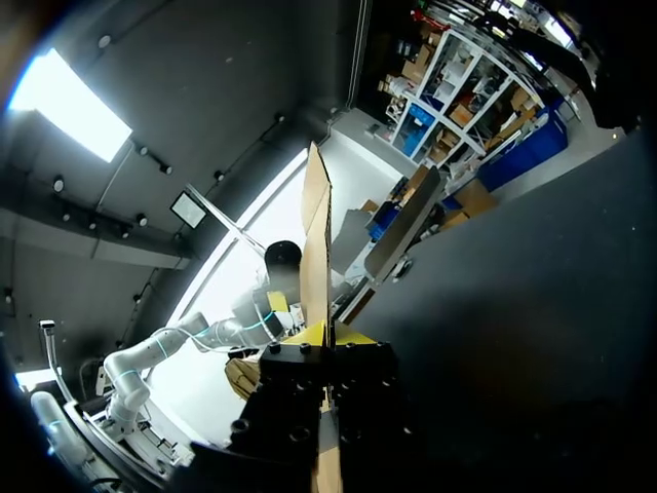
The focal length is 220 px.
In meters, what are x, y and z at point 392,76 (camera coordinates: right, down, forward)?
(0.849, -2.348, 2.208)

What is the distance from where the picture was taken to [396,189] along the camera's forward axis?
328.4cm

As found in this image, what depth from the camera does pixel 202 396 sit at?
108.65 inches

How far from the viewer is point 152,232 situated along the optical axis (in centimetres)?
250.2

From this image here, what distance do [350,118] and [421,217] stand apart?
2619mm

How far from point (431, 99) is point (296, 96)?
2400 mm

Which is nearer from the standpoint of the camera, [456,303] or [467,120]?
[456,303]

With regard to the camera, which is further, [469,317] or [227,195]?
[227,195]

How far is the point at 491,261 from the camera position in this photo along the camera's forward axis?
264mm

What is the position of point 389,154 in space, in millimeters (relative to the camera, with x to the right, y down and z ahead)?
(1001, -1579, 3375)

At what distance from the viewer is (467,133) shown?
2.050 m

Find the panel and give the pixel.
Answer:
[316, 247]

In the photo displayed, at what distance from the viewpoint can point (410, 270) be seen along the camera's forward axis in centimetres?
61.0

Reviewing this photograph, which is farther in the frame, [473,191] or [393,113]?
[393,113]

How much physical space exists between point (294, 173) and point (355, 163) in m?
1.100

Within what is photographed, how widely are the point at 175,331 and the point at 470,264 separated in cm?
88.7

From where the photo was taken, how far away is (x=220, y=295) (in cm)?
327.8

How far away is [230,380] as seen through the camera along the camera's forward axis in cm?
195.9
